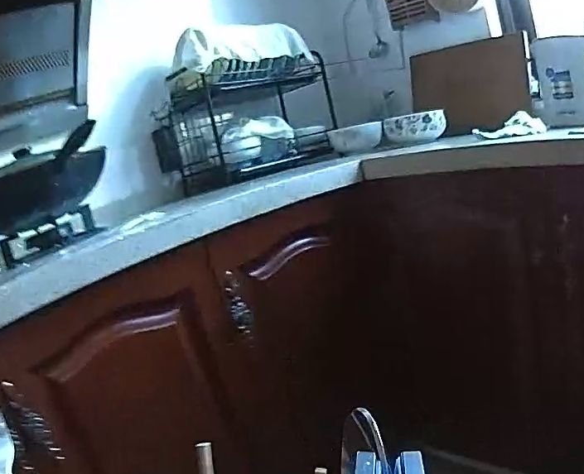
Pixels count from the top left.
Judging by depth only, is point column 361, row 308 nearer to the viewer than point column 564, row 321? (Y/N) Answer: N
Determine the distance from point column 429, row 114 to point column 361, row 308. Answer in m. Answer: 0.504
Please compute the straight-line distance between point column 348, row 183 and point column 292, row 448. Answer in m. Answer: 0.551
depth from camera for point column 348, row 183
Answer in m. Answer: 1.044
Please tell me the depth of point column 551, row 266 as seen from the camera. Answer in m. Answer: 0.808
Distance between point column 52, row 380 and point column 564, row 321 please
Answer in m. Answer: 0.855
What depth would a depth sensor at the camera report for point column 429, row 114 in m? Answer: 1.200
